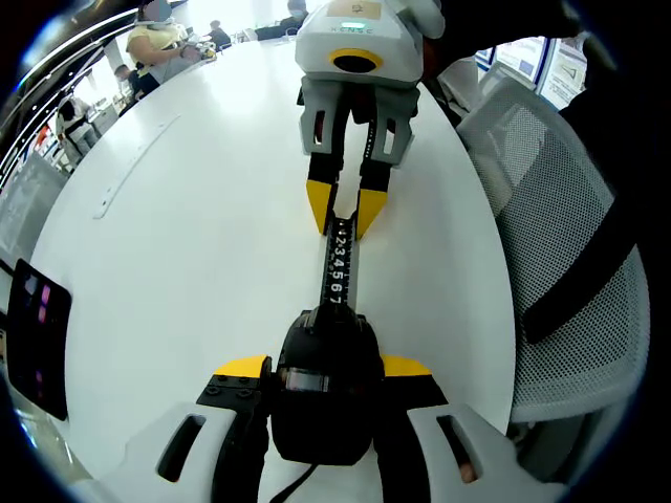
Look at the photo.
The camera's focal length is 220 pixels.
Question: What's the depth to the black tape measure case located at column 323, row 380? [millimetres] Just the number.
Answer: 71

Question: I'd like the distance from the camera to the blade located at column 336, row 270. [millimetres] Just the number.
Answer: 176

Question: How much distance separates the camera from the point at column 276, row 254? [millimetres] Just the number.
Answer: 189

